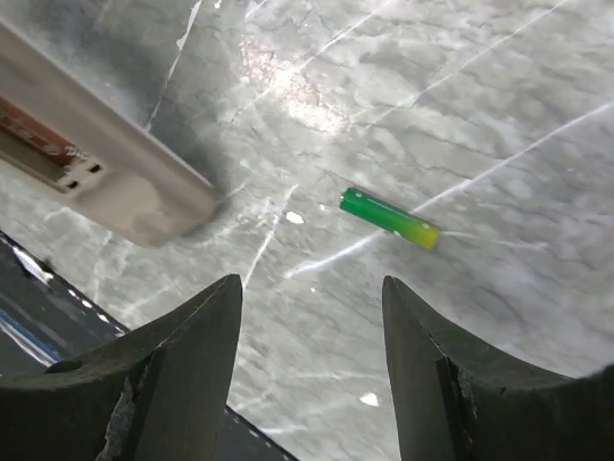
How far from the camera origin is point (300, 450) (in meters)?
0.269

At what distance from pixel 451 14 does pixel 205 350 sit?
14.2 centimetres

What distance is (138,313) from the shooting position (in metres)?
0.273

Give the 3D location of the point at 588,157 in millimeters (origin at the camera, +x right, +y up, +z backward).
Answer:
(105, 27, -161)

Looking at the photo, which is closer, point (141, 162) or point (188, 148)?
point (141, 162)

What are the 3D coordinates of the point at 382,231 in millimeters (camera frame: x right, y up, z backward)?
(34, 0, -199)

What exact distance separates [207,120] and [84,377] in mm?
159

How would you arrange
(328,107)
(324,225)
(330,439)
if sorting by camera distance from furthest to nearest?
(330,439) → (324,225) → (328,107)

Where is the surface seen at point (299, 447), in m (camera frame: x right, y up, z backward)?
(-0.004, -0.131, -0.269)

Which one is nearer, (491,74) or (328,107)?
(491,74)

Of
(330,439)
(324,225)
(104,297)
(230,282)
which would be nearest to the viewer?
(230,282)

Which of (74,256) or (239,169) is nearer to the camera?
(239,169)

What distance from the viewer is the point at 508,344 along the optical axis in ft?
0.651

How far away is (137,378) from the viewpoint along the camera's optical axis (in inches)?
2.88

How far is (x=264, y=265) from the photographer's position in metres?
0.228

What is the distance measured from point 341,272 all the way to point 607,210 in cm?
11.4

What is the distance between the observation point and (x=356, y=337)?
8.88 inches

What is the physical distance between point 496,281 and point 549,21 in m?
0.103

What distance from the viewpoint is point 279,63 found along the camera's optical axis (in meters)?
0.188

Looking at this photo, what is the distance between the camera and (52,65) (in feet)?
0.507

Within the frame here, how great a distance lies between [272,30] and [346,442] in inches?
8.59

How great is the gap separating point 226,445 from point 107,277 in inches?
5.14

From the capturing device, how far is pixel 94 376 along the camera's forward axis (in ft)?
0.227
